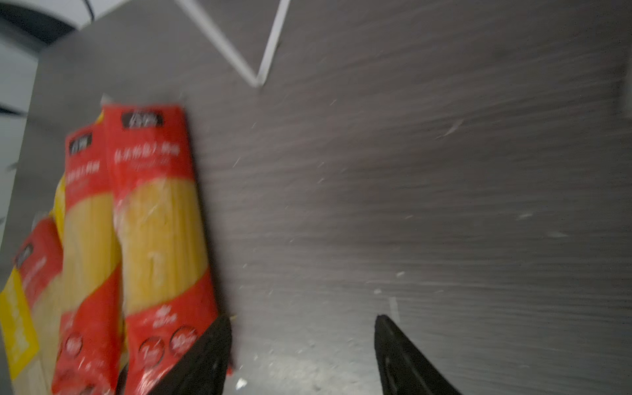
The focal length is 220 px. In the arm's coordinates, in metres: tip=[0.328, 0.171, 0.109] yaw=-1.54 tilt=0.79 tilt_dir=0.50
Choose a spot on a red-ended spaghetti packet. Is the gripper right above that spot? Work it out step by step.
Red-ended spaghetti packet: at (170, 310)
Spot straight below the gripper: (349, 290)
Gap right in the image ≈ -0.149 m
Gap up in the image ≈ -0.016 m
Image right, in the arm's axes = (cos(yaw), sin(yaw)) = (cos(-1.54), sin(-1.54)) = (0.031, -1.000)
Image up, in the arm's axes = (-sin(yaw), cos(yaw)) = (1.000, 0.031)
Move = gap right × image right + gap up × image up = -0.149 × (0.031, -1.000) + (-0.016) × (1.000, 0.031) = (-0.021, 0.149) m
New position = tip + move = (0.328, 0.171) + (-0.021, 0.149) = (0.307, 0.320) m
Length of the move = √((-0.021)² + 0.149²) = 0.150 m
Lined up (within 0.02 m)? 0.150 ≥ 0.02, so no
